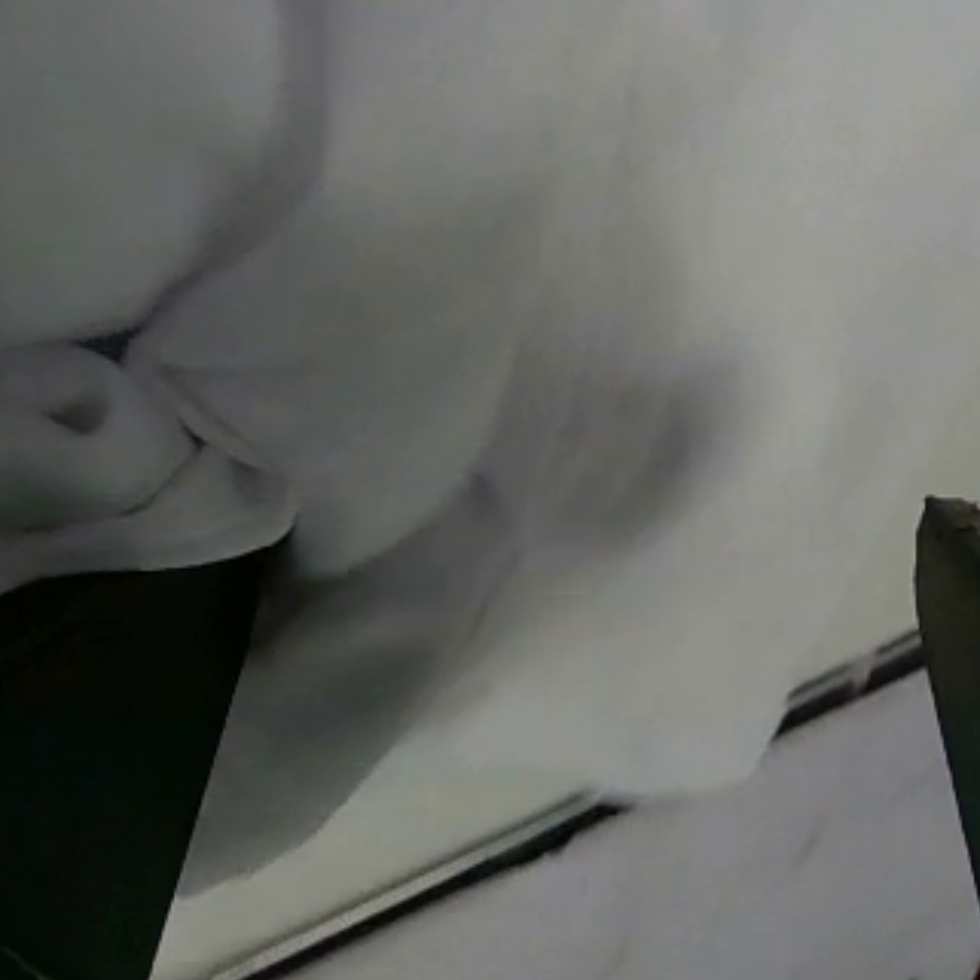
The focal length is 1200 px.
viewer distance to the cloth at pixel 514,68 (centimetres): 13.3
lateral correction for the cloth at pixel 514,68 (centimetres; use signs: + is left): +0.6
